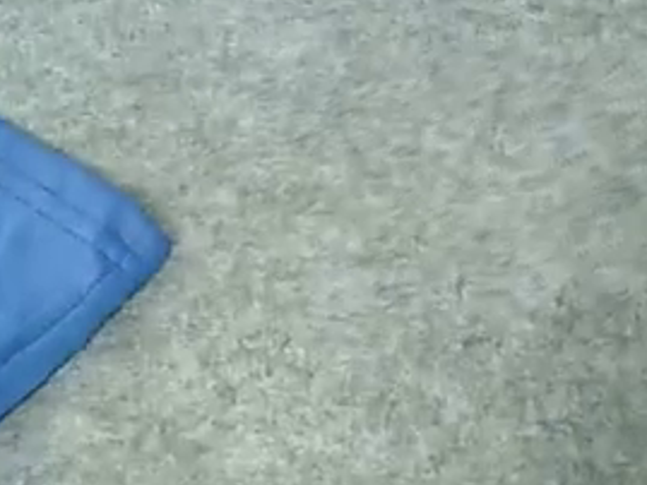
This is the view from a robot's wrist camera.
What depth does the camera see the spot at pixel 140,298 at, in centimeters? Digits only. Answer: 32.3
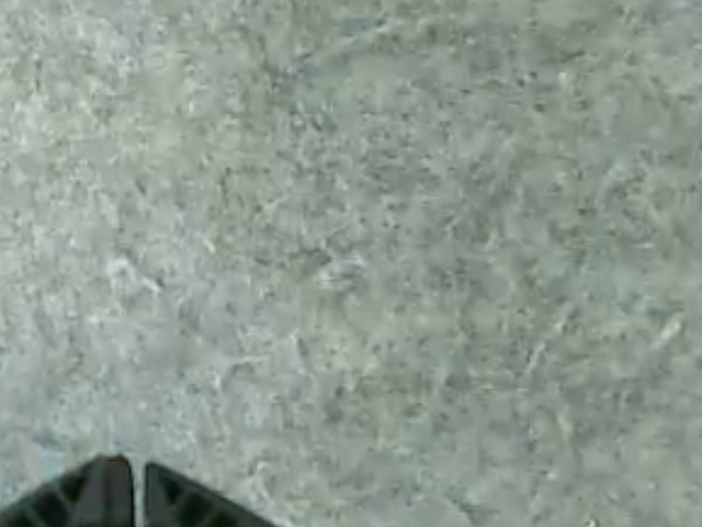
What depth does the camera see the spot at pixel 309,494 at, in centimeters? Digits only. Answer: 26.9
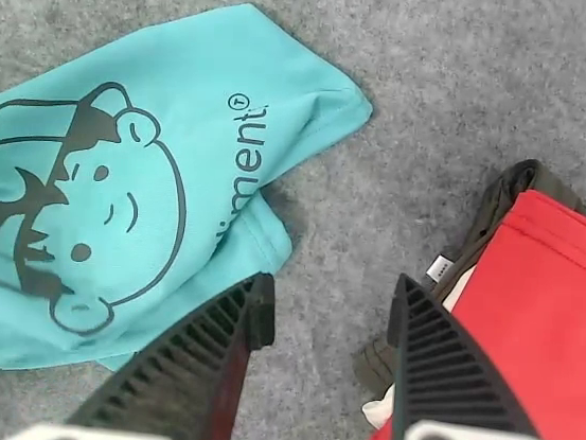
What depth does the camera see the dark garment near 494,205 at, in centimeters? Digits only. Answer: 26.8
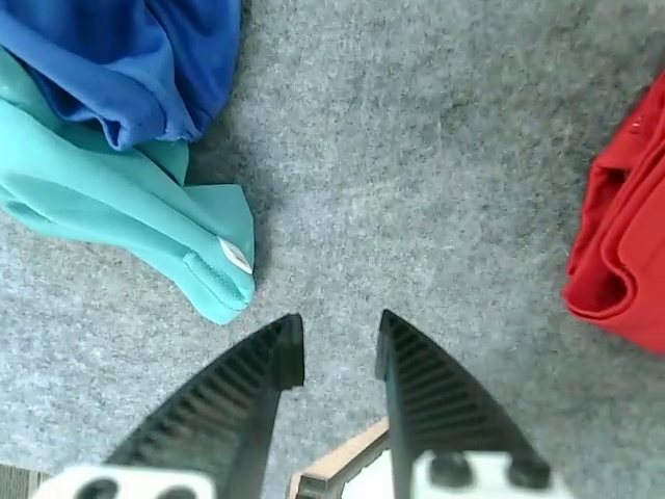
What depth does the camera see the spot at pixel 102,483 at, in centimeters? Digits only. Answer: 7.1
